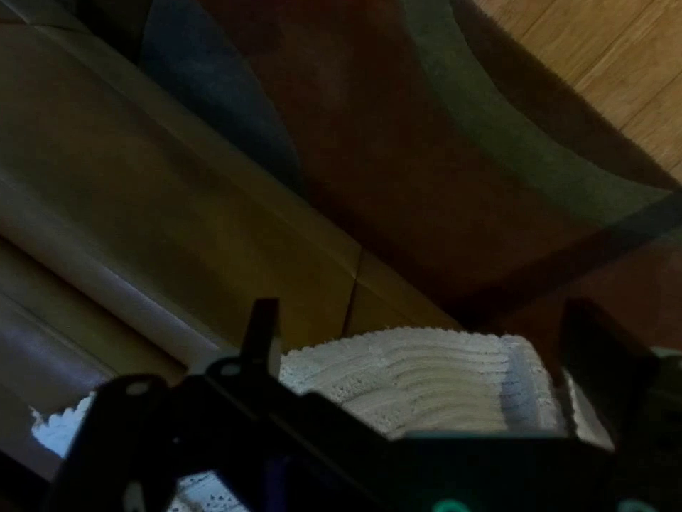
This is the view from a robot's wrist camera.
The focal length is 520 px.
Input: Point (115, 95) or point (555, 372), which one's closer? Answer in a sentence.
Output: I'd say point (115, 95).
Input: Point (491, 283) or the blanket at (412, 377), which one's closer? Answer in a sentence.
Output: I'd say the blanket at (412, 377).
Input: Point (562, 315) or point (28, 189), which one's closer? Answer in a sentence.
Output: I'd say point (28, 189).
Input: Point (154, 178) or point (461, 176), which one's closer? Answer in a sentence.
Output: I'd say point (154, 178).
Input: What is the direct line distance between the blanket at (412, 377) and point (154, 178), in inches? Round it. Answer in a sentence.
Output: I'd say 16 inches.
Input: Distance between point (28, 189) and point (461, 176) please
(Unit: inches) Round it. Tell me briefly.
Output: About 33 inches apart.
